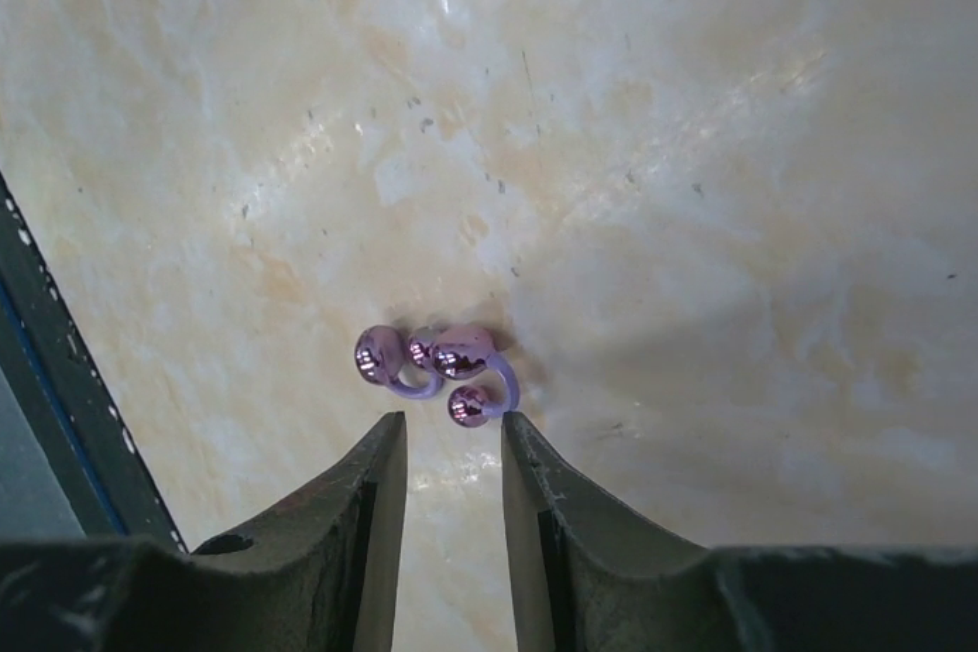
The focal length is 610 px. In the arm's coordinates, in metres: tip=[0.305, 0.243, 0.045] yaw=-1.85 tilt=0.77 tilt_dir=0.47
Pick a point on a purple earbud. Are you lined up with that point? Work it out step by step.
Purple earbud: pixel (467, 356)
Going straight down, the gripper lands at: (504, 392)
Gap right in the image ~ -0.007 m
Gap up in the image ~ 0.011 m
Image right, in the arm's axes = (cos(yaw), sin(yaw)) = (cos(-1.85), sin(-1.85)) = (-0.276, -0.961)
Image up, in the arm's axes = (-sin(yaw), cos(yaw)) = (0.961, -0.276)
Move = gap right * image right + gap up * image up = -0.007 * (-0.276, -0.961) + 0.011 * (0.961, -0.276) = (0.013, 0.004) m
New position = tip + move = (0.305, 0.243) + (0.013, 0.004) = (0.318, 0.247) m
Distance to move = sqrt(0.013**2 + 0.004**2) = 0.014 m
Lined up (within 0.02 m)? 0.014 < 0.02, so yes
